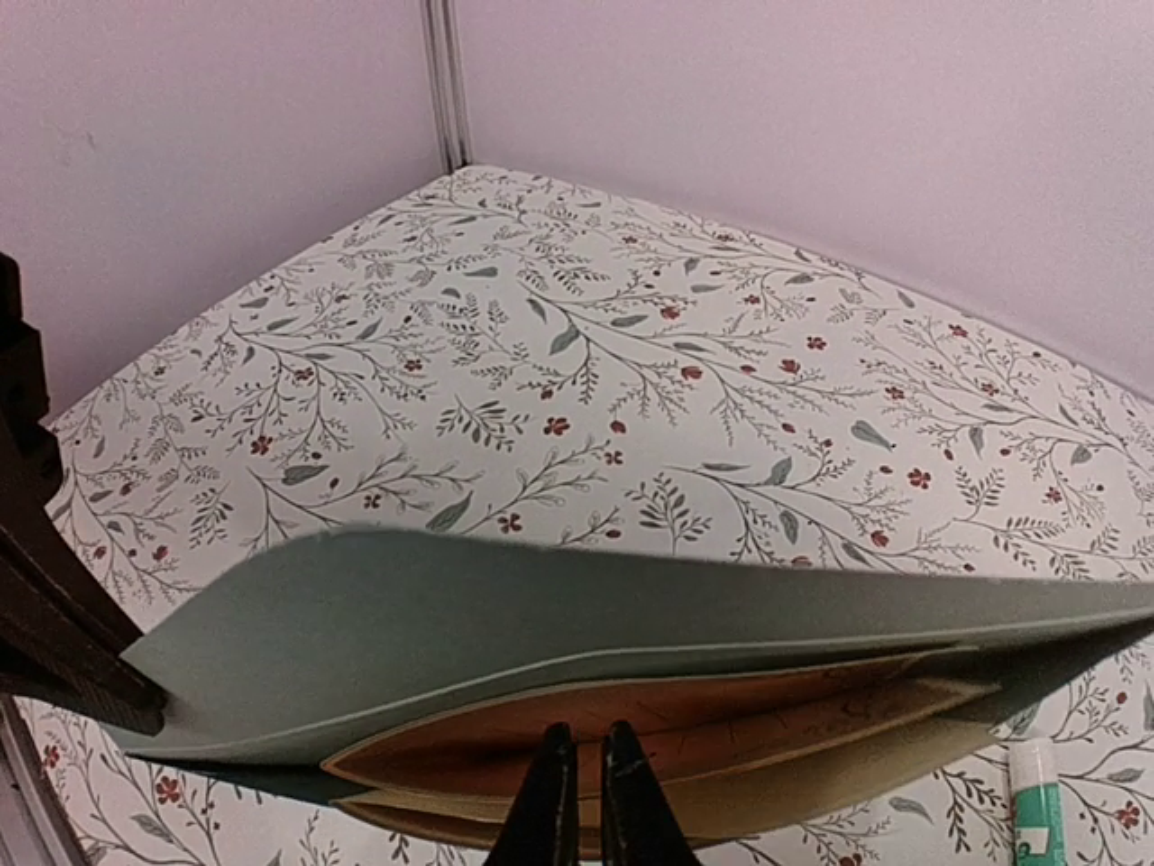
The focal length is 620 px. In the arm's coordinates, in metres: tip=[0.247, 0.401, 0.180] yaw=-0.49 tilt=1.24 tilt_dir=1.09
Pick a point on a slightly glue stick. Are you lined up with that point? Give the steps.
Slightly glue stick: at (1032, 839)
Spot straight below the gripper: (605, 853)
Error right in the image ≈ 0.187 m
Error up in the image ≈ -0.033 m (measured in the arm's xy plane; from this camera angle, the point appears above the landing spot)
Image right, in the arm's axes = (cos(yaw), sin(yaw)) = (cos(-0.49), sin(-0.49)) = (0.882, -0.471)
Image up, in the arm's axes = (-sin(yaw), cos(yaw)) = (0.471, 0.882)
Move = error right · image right + error up · image up = 0.187 · (0.882, -0.471) + (-0.033) · (0.471, 0.882) = (0.149, -0.117) m
Goal = tip + move = (0.247, 0.401) + (0.149, -0.117) = (0.396, 0.284) m
Length of the move = √(0.149² + (-0.117)²) = 0.189 m
Lined up (within 0.02 m)? 0.189 ≥ 0.02, so no
